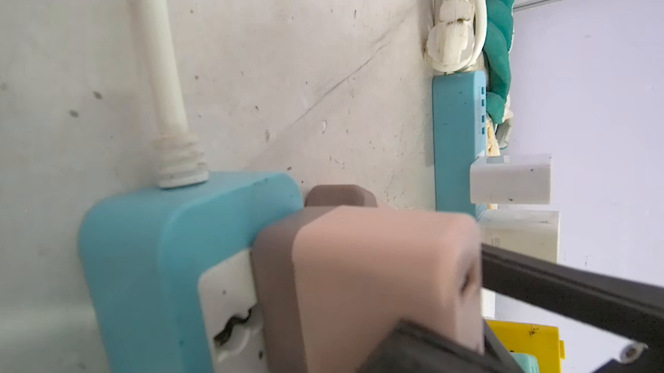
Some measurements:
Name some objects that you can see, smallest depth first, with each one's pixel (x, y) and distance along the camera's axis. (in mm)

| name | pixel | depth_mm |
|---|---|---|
| white power adapter | [502, 180] | 273 |
| blue power strip | [459, 100] | 300 |

